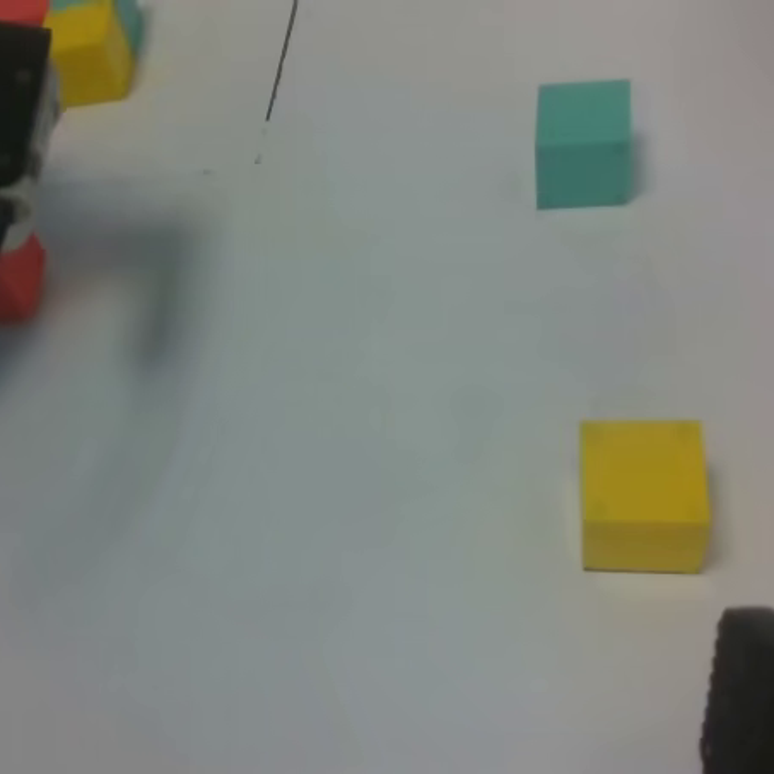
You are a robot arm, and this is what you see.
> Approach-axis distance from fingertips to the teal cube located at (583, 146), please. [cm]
34.0 cm.
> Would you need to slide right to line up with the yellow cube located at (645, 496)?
Yes.
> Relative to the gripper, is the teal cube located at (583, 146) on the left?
No.
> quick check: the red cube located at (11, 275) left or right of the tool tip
Left.
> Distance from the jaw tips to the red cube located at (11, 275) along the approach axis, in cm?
35.0 cm.
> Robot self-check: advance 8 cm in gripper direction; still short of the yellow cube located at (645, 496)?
Yes.
